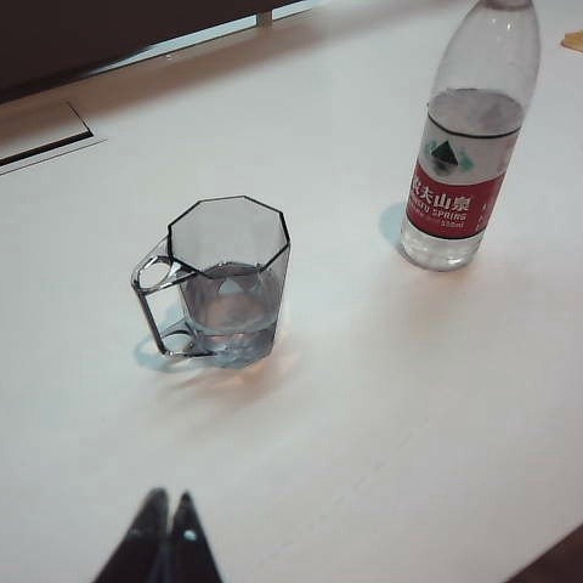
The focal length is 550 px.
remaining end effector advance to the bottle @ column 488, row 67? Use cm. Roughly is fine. Approximately 31cm
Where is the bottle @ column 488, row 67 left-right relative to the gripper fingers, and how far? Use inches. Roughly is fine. Right: 7in
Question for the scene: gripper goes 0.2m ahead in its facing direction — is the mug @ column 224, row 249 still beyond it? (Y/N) Y
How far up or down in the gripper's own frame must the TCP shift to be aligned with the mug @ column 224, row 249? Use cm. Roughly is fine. Down: 9cm
